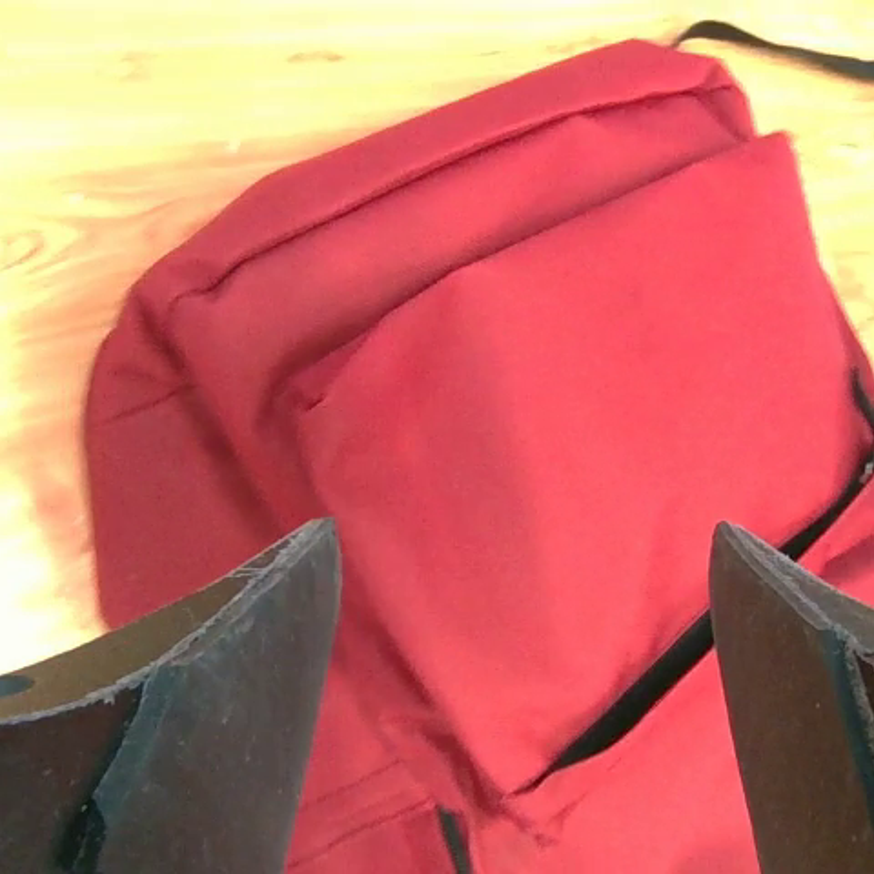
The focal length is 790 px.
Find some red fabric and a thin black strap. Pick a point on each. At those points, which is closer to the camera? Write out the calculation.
Red fabric: at (492, 346), depth ≈ 26.8 cm
Thin black strap: at (873, 71), depth ≈ 51.5 cm
Depths: 26.8 < 51.5
Closer to the camera: red fabric
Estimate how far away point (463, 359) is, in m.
0.263
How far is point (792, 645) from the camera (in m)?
0.102
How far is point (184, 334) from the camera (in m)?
0.244
